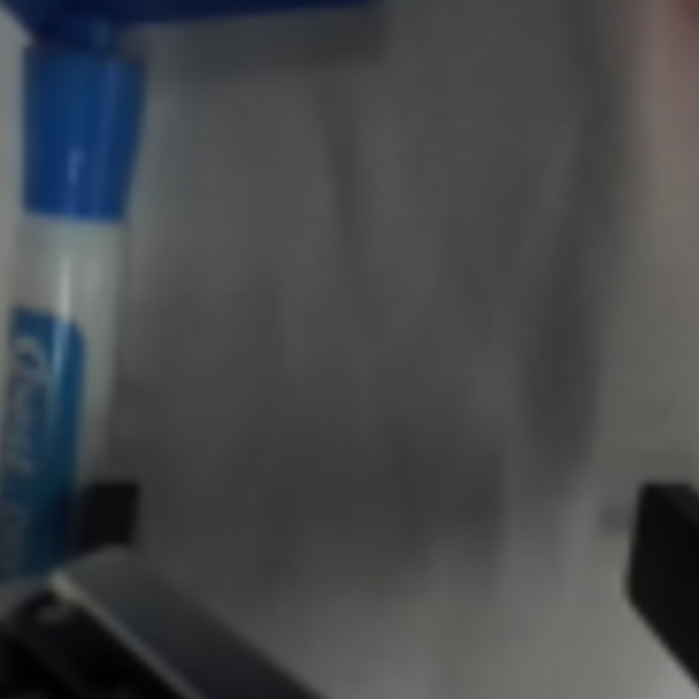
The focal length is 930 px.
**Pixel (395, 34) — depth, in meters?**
0.148

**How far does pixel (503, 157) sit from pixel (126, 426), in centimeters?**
7.5

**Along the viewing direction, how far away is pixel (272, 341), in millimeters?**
154

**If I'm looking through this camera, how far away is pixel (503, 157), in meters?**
0.156

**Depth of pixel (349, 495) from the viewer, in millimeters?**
162

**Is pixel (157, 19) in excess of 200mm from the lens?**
no

